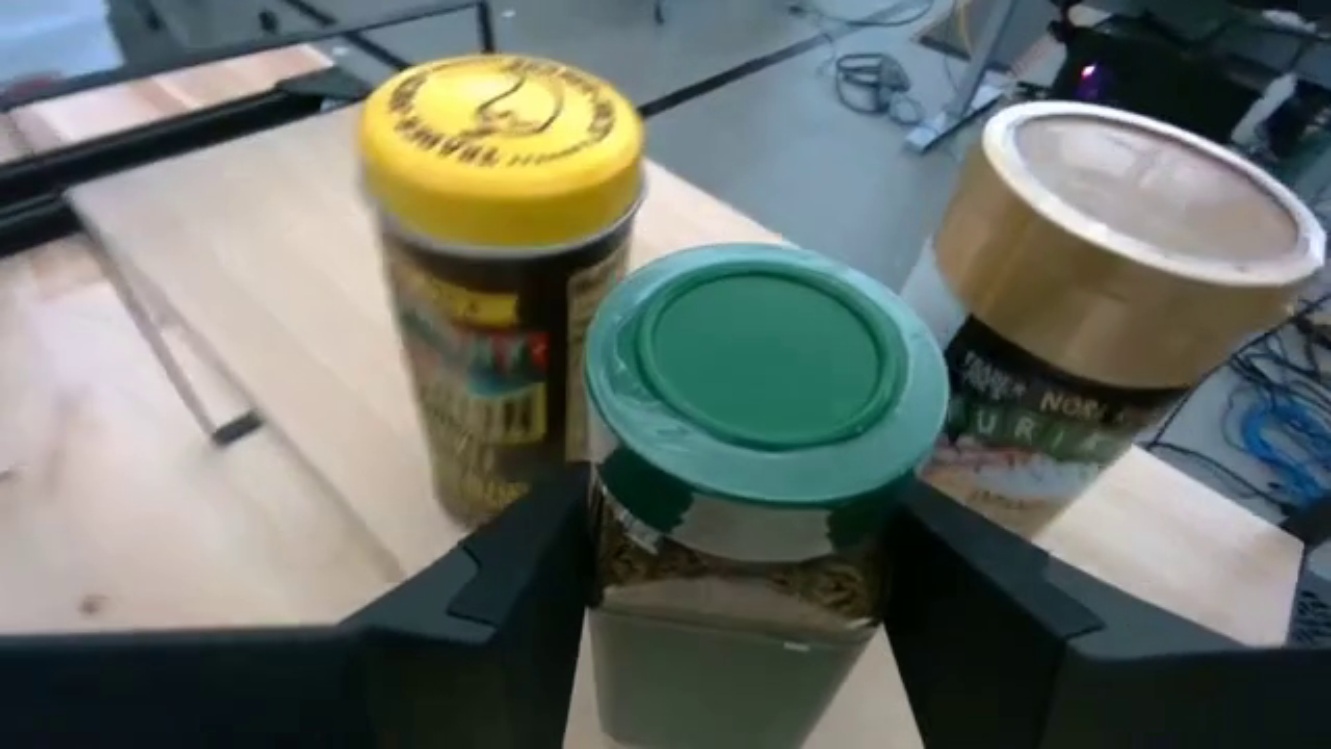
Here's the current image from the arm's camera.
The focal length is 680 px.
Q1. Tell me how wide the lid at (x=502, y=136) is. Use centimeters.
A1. 4.6 cm

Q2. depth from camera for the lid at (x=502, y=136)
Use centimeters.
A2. 10.8 cm

